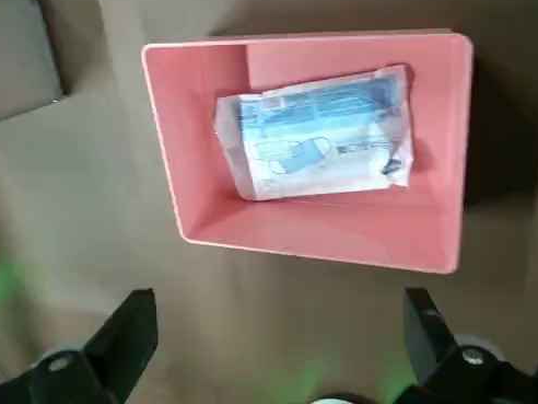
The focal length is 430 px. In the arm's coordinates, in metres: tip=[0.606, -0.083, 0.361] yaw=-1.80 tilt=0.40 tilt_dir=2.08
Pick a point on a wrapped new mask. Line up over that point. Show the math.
Wrapped new mask: pixel (316, 147)
Going straight down, the gripper lands at: (393, 80)
Offset right in the image ≈ -0.084 m
Offset up in the image ≈ -0.084 m
Image right, in the arm's axes = (cos(yaw), sin(yaw)) = (cos(-1.80), sin(-1.80)) = (-0.227, -0.974)
Image up, in the arm's axes = (-sin(yaw), cos(yaw)) = (0.974, -0.227)
Move = offset right * image right + offset up * image up = -0.084 * (-0.227, -0.974) + (-0.084) * (0.974, -0.227) = (-0.063, 0.101) m
Goal = tip + move = (0.606, -0.083) + (-0.063, 0.101) = (0.543, 0.018) m
Distance to move = sqrt((-0.063)^2 + 0.101^2) = 0.119 m
Lined up already (within 0.02 m)? 0.119 >= 0.02, so no
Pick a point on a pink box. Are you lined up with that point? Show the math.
Pink box: pixel (442, 158)
Going straight down, the gripper lands at: (393, 80)
Offset right in the image ≈ 0.060 m
Offset up in the image ≈ -0.089 m
Image right, in the arm's axes = (cos(yaw), sin(yaw)) = (cos(-1.80), sin(-1.80)) = (-0.227, -0.974)
Image up, in the arm's axes = (-sin(yaw), cos(yaw)) = (0.974, -0.227)
Move = offset right * image right + offset up * image up = 0.060 * (-0.227, -0.974) + (-0.089) * (0.974, -0.227) = (-0.100, -0.038) m
Goal = tip + move = (0.606, -0.083) + (-0.100, -0.038) = (0.506, -0.121) m
Distance to move = sqrt((-0.100)^2 + (-0.038)^2) = 0.107 m
Lined up (within 0.02 m)? 0.107 >= 0.02, so no
